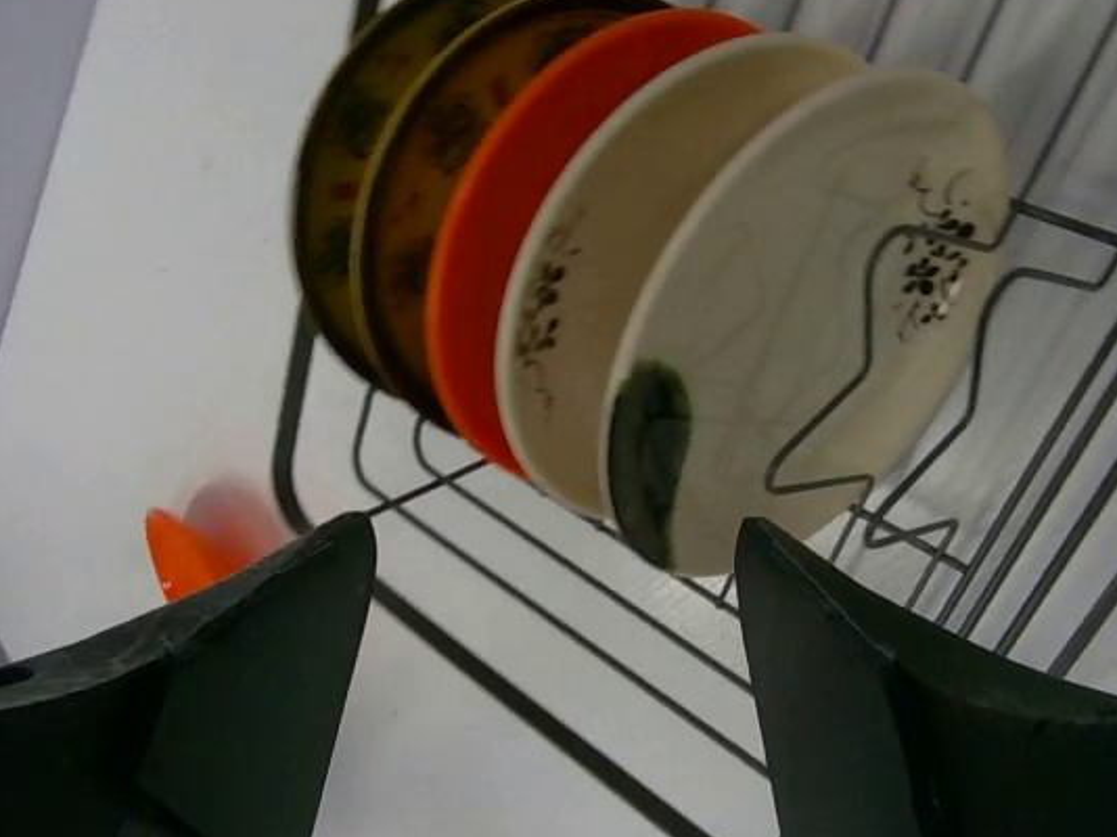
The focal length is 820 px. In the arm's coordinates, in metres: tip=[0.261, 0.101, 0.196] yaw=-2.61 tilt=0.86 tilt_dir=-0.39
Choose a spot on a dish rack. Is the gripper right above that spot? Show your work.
Dish rack: pixel (1097, 354)
Going straight down, the gripper lands at: (791, 430)
Gap right in the picture ≈ 0.070 m
Gap up in the picture ≈ 0.020 m
Picture right, in the arm's axes = (cos(yaw), sin(yaw)) = (cos(-2.61), sin(-2.61)) = (-0.862, -0.507)
Picture up, in the arm's axes = (-sin(yaw), cos(yaw)) = (0.507, -0.862)
Move = gap right · picture right + gap up · picture up = 0.070 · (-0.862, -0.507) + 0.020 · (0.507, -0.862) = (-0.050, -0.053) m
Target = tip + move = (0.261, 0.101) + (-0.050, -0.053) = (0.211, 0.048) m
Length of the move = √((-0.050)² + (-0.053)²) = 0.073 m
Lined up (within 0.02 m)? 0.073 ≥ 0.02, so no
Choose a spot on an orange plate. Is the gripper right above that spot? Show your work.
Orange plate: pixel (534, 137)
Going straight down, the gripper lands at: (791, 430)
Gap right in the picture ≈ -0.050 m
Gap up in the picture ≈ 0.078 m
Picture right, in the arm's axes = (cos(yaw), sin(yaw)) = (cos(-2.61), sin(-2.61)) = (-0.862, -0.507)
Picture up, in the arm's axes = (-sin(yaw), cos(yaw)) = (0.507, -0.862)
Move = gap right · picture right + gap up · picture up = -0.050 · (-0.862, -0.507) + 0.078 · (0.507, -0.862) = (0.083, -0.042) m
Target = tip + move = (0.261, 0.101) + (0.083, -0.042) = (0.344, 0.059) m
Length of the move = √(0.083² + (-0.042)²) = 0.093 m
Lined up (within 0.02 m)? 0.093 ≥ 0.02, so no
